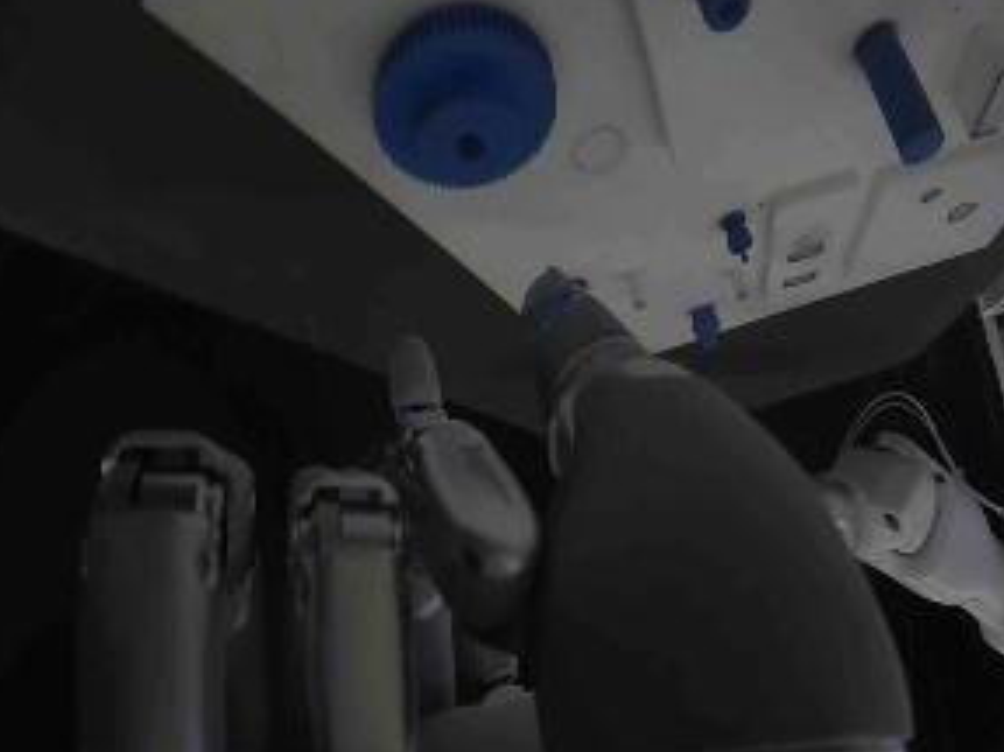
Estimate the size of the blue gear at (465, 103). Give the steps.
Physical span ≈ 5.0 cm
Edges: (465, 5), (465, 187)
Span in the image = 187 - 5 = 182 px
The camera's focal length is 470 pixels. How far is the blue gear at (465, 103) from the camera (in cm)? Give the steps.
Distance from the camera = focal length · physical span / span in the image = 470 · 5.0 / 182 = 12.9 cm
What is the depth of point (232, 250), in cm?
19.4
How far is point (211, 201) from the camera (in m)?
0.165
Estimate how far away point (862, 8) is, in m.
0.104
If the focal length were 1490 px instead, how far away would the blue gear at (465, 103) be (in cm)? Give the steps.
Distance from the camera = focal length · physical span / span in the image = 1490 · 5.0 / 182 = 40.9 cm
